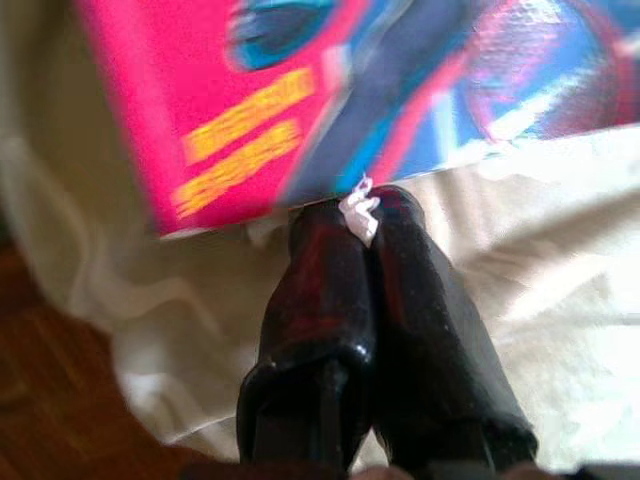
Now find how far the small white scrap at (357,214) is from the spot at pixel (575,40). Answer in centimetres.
Estimated: 5.8 cm.
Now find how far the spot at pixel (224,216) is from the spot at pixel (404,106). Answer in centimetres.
Estimated: 4.2 cm.
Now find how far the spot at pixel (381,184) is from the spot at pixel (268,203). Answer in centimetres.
Estimated: 2.3 cm.
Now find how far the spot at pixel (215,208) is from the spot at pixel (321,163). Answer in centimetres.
Estimated: 2.3 cm.
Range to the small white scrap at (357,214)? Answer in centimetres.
Its depth is about 7.6 cm.
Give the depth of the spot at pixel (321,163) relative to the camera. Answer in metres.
0.079 m or so.
